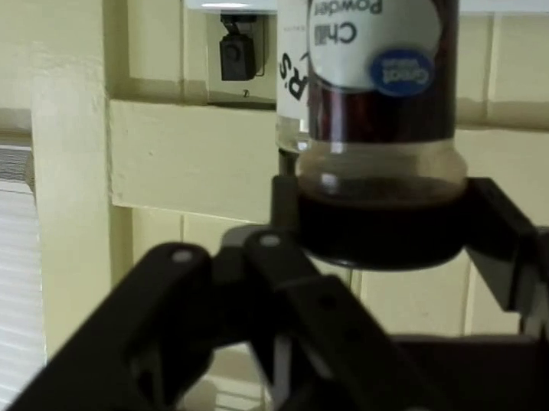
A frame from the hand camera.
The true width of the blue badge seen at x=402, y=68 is 17 mm.
